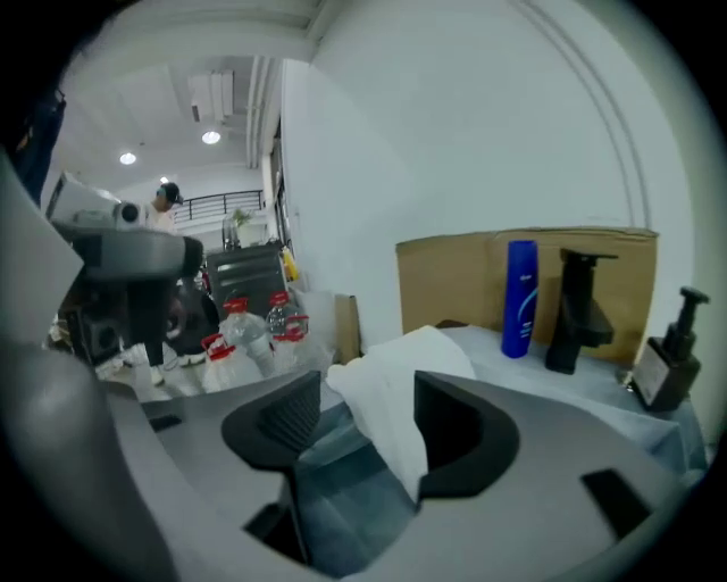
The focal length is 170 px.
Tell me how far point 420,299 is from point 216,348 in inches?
30.13

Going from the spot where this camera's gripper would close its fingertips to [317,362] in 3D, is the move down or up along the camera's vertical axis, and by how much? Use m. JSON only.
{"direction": "down", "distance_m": 0.259}

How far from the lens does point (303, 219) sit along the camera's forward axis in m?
1.390

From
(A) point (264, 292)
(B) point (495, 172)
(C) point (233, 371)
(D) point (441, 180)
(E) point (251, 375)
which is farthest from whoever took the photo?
(A) point (264, 292)

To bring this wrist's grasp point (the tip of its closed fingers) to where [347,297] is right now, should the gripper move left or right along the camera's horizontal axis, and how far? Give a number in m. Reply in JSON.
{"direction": "left", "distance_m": 0.085}

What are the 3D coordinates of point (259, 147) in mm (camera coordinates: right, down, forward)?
(-3154, -4233, 3811)

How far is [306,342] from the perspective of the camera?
0.680 meters

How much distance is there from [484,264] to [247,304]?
47.22 inches

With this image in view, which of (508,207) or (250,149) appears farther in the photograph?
(250,149)

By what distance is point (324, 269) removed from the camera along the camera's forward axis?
3.919 feet

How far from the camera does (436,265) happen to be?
1.392 feet

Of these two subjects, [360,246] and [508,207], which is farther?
[360,246]

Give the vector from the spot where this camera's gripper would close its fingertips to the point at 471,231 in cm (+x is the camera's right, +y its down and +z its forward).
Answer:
(25.1, -18.0, 23.4)

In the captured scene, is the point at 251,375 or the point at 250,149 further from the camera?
the point at 250,149

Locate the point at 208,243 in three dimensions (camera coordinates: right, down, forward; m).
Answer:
(-4.981, -1.399, 4.269)

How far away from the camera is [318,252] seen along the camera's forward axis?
48.46 inches

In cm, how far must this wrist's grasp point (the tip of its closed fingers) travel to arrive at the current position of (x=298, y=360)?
64.7

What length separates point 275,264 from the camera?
1.059m

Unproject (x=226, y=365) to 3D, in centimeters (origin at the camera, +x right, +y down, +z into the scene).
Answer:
(-52.0, 29.5, 51.1)

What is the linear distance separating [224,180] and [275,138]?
7.245 feet

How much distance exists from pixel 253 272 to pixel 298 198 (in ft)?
2.848

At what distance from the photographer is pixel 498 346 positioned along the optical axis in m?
0.249

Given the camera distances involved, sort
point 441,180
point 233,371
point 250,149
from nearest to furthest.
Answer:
point 441,180, point 233,371, point 250,149

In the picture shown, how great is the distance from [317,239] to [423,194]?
919 millimetres

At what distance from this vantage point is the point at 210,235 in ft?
14.026

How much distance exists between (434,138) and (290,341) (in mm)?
843

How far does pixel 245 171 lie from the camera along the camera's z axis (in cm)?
438.4
